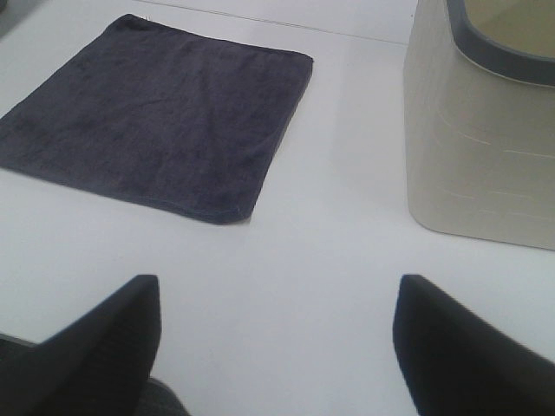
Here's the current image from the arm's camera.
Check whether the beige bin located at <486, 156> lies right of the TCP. Yes
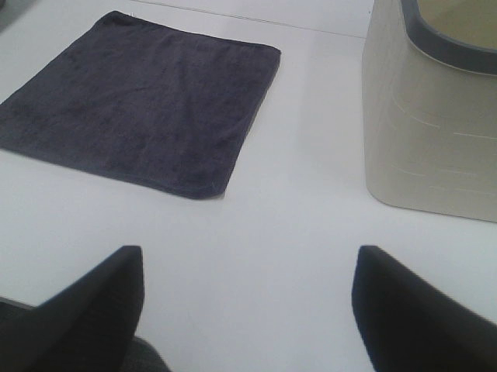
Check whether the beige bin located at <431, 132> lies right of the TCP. Yes
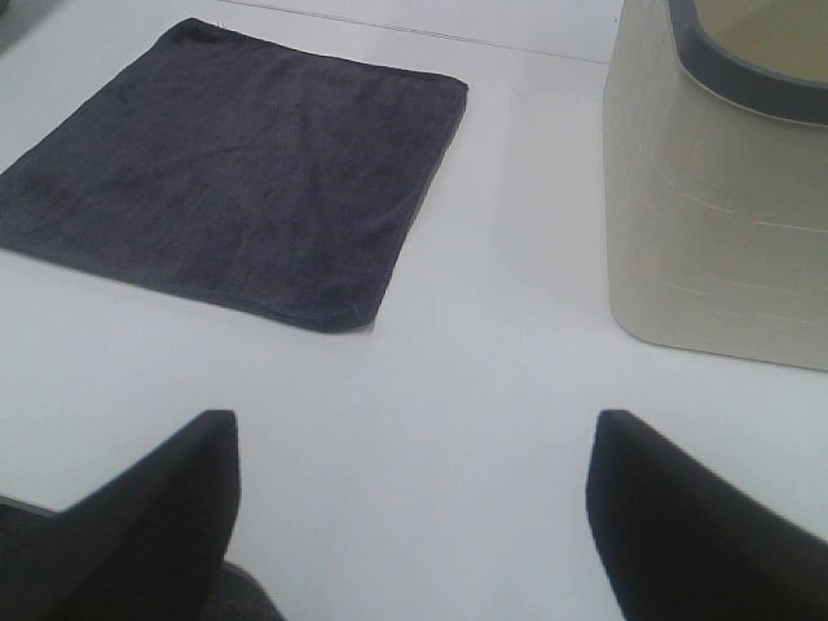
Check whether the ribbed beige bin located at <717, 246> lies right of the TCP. Yes
